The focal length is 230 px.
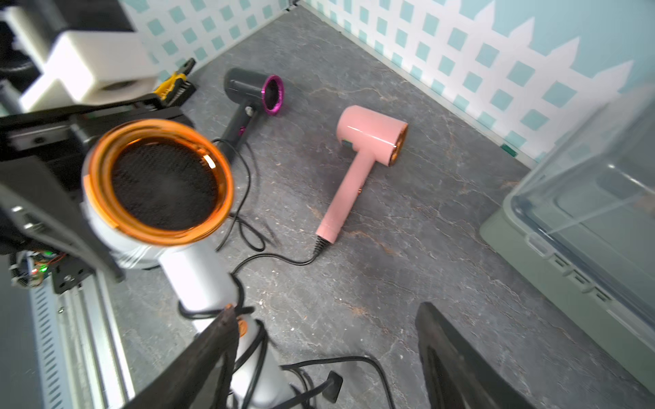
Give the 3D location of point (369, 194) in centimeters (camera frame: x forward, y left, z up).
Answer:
(41.6, -8.6, 0.6)

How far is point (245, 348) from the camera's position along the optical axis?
0.156m

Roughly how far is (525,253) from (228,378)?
1.157 ft

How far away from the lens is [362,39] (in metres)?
0.603

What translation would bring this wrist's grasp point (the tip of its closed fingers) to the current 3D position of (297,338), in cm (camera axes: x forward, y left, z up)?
(24.9, 3.7, -14.6)

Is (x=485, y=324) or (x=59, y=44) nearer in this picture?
(x=59, y=44)

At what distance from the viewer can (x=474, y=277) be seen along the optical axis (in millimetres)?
344

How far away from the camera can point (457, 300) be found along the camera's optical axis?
336 mm

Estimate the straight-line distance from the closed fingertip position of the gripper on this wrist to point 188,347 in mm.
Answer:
49

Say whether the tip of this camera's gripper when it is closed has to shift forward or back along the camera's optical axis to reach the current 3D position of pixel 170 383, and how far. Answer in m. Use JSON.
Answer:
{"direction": "back", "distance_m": 0.037}

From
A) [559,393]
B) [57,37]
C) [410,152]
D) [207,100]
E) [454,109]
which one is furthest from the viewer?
[207,100]

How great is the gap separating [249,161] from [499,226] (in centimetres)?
43.6

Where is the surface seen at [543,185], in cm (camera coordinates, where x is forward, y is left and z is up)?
(24.3, -23.6, 1.2)

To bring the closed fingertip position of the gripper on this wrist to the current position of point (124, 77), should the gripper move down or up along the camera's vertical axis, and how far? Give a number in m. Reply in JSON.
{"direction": "up", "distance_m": 0.104}

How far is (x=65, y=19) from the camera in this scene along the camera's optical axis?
0.099 m

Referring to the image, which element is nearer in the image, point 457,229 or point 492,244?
point 492,244

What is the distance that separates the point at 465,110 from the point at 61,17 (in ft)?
1.862

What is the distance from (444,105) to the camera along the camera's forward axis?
47.5cm

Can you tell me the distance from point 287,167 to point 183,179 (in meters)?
0.314

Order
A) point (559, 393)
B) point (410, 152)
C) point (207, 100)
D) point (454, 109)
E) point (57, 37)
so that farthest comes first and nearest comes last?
1. point (207, 100)
2. point (454, 109)
3. point (410, 152)
4. point (559, 393)
5. point (57, 37)

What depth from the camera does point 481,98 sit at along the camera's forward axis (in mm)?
438

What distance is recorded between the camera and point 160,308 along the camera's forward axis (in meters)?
0.387

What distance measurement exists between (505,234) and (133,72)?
0.394 metres

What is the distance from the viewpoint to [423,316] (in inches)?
3.44

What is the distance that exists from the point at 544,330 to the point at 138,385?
0.588 metres

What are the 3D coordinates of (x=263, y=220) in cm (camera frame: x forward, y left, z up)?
(42.4, 10.9, -3.9)
